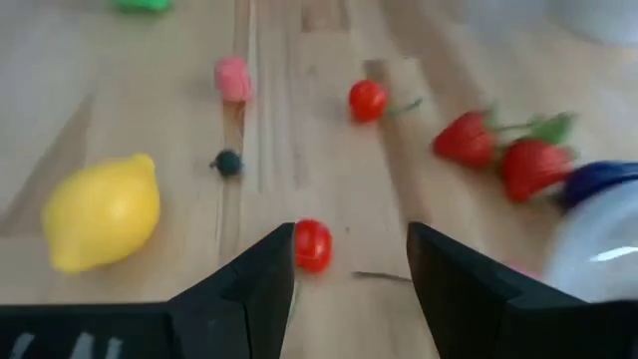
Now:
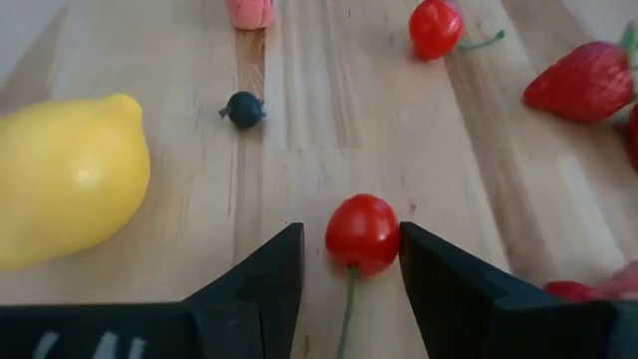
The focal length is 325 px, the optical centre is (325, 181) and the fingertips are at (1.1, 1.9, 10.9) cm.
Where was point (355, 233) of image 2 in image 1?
[300, 245]
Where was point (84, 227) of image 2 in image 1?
[116, 247]
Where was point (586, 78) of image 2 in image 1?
[466, 137]
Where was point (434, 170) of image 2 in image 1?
[363, 202]
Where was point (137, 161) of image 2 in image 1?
[152, 201]
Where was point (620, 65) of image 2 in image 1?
[485, 129]
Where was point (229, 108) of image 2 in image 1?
[217, 161]
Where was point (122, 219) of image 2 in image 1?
[140, 243]
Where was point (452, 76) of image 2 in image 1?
[382, 133]
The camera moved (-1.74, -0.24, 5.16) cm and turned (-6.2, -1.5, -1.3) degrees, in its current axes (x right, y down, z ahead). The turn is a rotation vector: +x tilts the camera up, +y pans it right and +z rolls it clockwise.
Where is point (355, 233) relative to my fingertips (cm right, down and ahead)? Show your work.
Match in image 1: (300, 245)
Lens distortion: small
Without the rotation = (300, 245) rotated by (6.2, 1.5, 1.3) degrees = (308, 209)
Disparity in x = 308 − 355 = -47 px
Pixels from centre = 308 − 325 = -17 px
Depth = (focal length × move right − pixels from centre × move ahead) / disparity = (325 × (-1.74) − (-17) × 5.16) / (-47) = (-565.5 − (-87.72)) / (-47) = -477.78 / (-47) = 10.2 cm
Right of the camera = (x − centre x) × depth / focal length = (355 − 325) × 10.2 / 325 = 0.9 cm
Down from the camera = (y − centre y) × depth / focal length = (233 − 181) × 10.2 / 325 = 1.6 cm
From the fingertips = (right, down, depth) − fingertips = (0.9, 1.6, 10.2) − (1.1, 1.9, 10.9) = (-0.2, -0.3, -0.7) cm
Between the fingers? yes
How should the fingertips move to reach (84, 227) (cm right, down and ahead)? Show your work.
Match in image 1: (116, 247)
Lens distortion: small
Without the rotation = (116, 247) rotated by (6.2, 1.5, 1.3) degrees = (130, 206)
Disparity in x = 130 − 84 = 46 px
Pixels from centre = 130 − 325 = -195 px
Depth = (focal length × move right − pixels from centre × move ahead) / disparity = (325 × (-1.74) − (-195) × 5.16) / 46 = (-565.5 − (-1006.2)) / 46 = 440.7 / 46 = 9.6 cm
Right of the camera = (x − centre x) × depth / focal length = (84 − 325) × 9.6 / 325 = -7.1 cm
Down from the camera = (y − centre y) × depth / focal length = (227 − 181) × 9.6 / 325 = 1.4 cm
From the fingertips = (right, down, depth) − fingertips = (-7.1, 1.4, 9.6) − (1.1, 1.9, 10.9) = (-8.2, -0.5, -1.3) cm
Between the fingers? no
